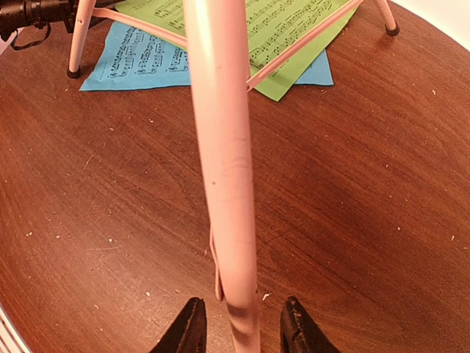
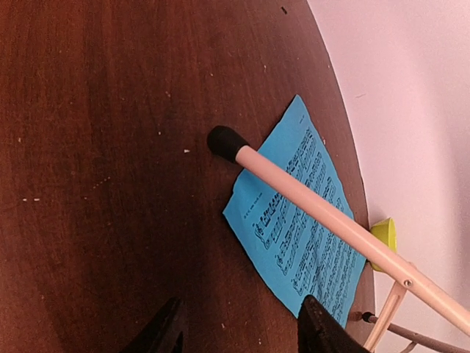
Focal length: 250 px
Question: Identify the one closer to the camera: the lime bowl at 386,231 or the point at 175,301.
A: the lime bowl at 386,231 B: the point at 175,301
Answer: B

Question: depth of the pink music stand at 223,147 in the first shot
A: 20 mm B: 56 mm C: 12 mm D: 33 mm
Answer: B

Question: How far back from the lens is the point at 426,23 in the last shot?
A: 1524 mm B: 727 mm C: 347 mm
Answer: C

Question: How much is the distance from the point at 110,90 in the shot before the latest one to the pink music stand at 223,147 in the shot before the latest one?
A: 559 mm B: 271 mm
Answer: B

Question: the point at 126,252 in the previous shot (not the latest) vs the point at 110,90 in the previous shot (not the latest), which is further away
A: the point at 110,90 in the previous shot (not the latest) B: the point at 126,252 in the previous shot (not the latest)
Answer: A

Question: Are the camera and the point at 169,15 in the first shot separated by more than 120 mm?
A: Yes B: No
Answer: A

